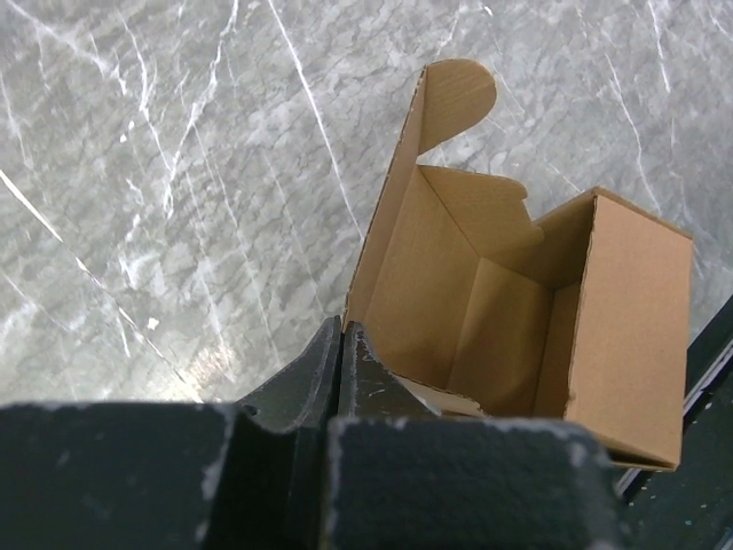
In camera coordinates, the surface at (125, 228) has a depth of 27.7 cm.
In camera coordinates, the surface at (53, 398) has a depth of 25.5 cm.
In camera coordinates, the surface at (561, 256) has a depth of 25.3 cm.
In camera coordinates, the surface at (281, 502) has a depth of 5.6 cm.
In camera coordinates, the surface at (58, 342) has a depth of 26.0 cm.
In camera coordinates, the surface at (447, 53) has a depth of 32.9 cm.
